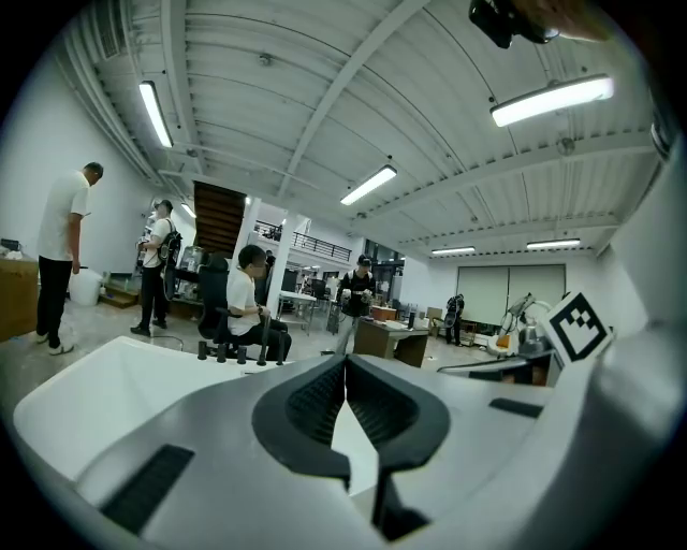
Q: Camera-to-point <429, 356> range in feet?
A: 10.0 feet
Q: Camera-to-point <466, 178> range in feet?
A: 5.7 feet
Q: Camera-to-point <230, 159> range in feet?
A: 7.4 feet
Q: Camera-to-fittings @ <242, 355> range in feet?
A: 2.3 feet
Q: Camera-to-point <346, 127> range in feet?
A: 5.1 feet
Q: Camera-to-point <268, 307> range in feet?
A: 10.2 feet
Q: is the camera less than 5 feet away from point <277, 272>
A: no
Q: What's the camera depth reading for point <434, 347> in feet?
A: 12.1 feet
